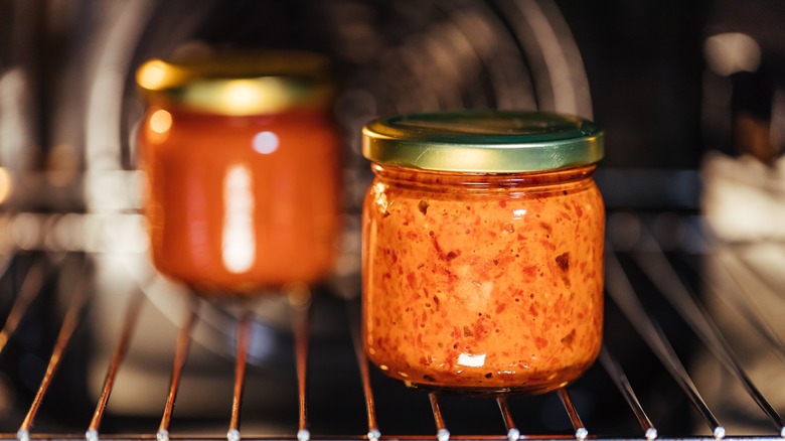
The chunky orange spread jar located at [483, 250] measures 69 mm across.
End to end, the green and gold jar lid located at [483, 142] spans about 70 mm.
As the crow flies, the green and gold jar lid located at [483, 142] to the chunky orange spread jar located at [483, 250] is 31 mm.
